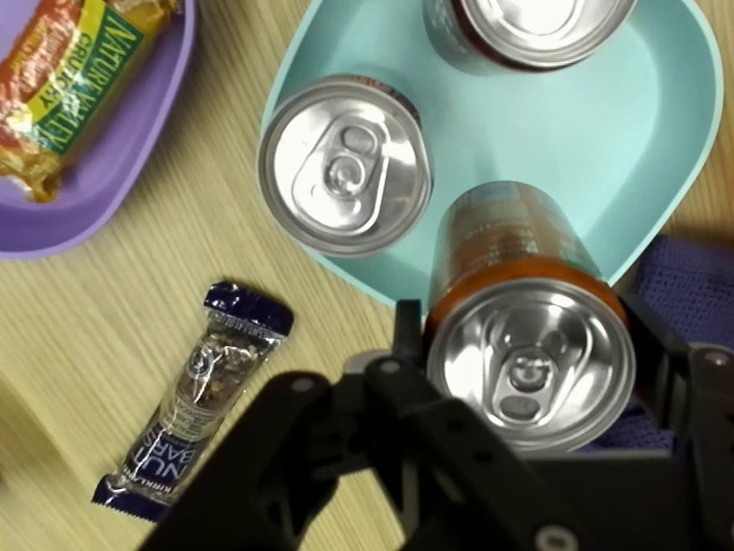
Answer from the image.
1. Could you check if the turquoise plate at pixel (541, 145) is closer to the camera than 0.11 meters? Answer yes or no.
No.
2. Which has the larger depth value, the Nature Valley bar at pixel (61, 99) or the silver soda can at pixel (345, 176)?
Nature Valley bar
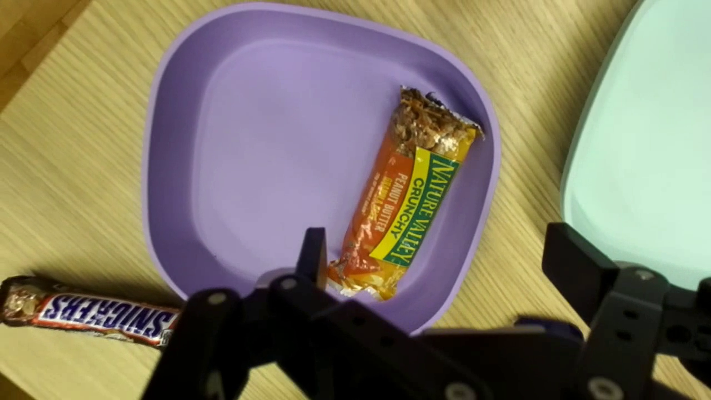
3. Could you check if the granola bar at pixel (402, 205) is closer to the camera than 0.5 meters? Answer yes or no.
Yes.
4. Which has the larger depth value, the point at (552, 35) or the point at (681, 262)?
point at (681, 262)
